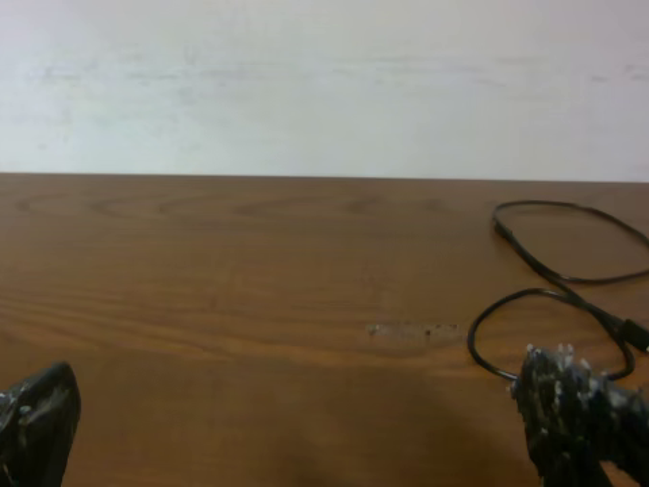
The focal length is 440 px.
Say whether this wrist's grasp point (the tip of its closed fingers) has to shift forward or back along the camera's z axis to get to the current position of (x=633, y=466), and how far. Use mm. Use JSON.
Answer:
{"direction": "back", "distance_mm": 30}

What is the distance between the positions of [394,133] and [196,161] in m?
0.278

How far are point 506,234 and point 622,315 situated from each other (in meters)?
0.134

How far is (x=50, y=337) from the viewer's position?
342 mm

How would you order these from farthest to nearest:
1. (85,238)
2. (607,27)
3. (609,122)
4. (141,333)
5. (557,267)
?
(609,122), (607,27), (85,238), (557,267), (141,333)

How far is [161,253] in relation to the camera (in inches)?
17.80

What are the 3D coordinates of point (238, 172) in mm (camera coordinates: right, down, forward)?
(-124, -102, 623)

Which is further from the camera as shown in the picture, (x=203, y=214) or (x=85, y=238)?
(x=203, y=214)

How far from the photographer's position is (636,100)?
56.0 cm

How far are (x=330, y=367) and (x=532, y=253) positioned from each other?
0.257m

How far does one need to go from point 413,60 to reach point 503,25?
106mm

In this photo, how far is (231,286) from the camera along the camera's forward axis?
0.405m

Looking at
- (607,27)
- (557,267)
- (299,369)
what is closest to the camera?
(299,369)

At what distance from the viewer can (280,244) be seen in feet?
1.543

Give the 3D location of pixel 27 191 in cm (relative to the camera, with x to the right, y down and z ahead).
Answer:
(-42.4, -7.4, 58.7)

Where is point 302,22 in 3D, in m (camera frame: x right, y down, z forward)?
(-0.028, -0.267, 0.527)

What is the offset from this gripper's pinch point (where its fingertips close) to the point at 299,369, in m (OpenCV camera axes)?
(-0.010, 0.058, 0.227)

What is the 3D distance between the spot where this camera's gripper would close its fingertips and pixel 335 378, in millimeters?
231

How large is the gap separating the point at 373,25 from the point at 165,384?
0.459 meters

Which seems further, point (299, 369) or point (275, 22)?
point (275, 22)

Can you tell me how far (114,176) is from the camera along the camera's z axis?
2.066 feet

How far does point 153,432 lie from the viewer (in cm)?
27.3

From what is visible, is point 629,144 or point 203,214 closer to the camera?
point 203,214

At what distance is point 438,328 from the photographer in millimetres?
362

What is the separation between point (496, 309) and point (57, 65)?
0.615 m

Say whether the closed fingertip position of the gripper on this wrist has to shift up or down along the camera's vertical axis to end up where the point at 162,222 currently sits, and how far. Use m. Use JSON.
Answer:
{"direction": "up", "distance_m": 0.059}

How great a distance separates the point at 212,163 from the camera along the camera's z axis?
2.028ft
